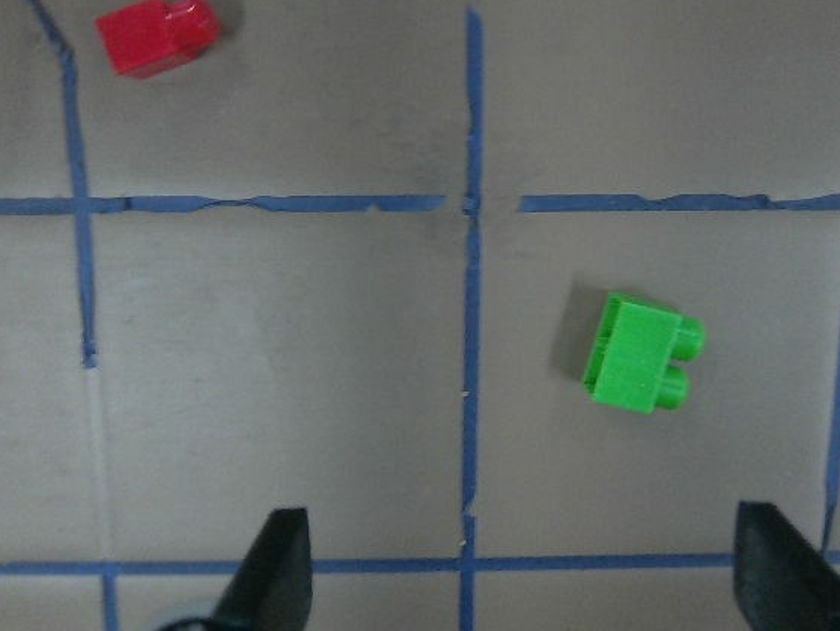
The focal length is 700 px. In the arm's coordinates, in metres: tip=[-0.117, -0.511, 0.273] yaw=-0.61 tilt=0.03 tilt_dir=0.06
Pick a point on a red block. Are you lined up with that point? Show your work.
Red block: pixel (151, 36)
Where the gripper would land: (478, 319)
Gap right in the picture ≈ -0.176 m
Gap up in the picture ≈ 0.168 m
Picture right, in the arm's axes = (cos(yaw), sin(yaw)) = (cos(-0.61), sin(-0.61)) = (0.820, -0.573)
Picture up, in the arm's axes = (-sin(yaw), cos(yaw)) = (0.573, 0.820)
Move = gap right × picture right + gap up × picture up = -0.176 × (0.820, -0.573) + 0.168 × (0.573, 0.820) = (-0.048, 0.239) m
Target = tip + move = (-0.117, -0.511) + (-0.048, 0.239) = (-0.165, -0.272) m
Length of the move = √((-0.048)² + 0.239²) = 0.244 m
Lined up (within 0.02 m)? 0.244 ≥ 0.02, so no
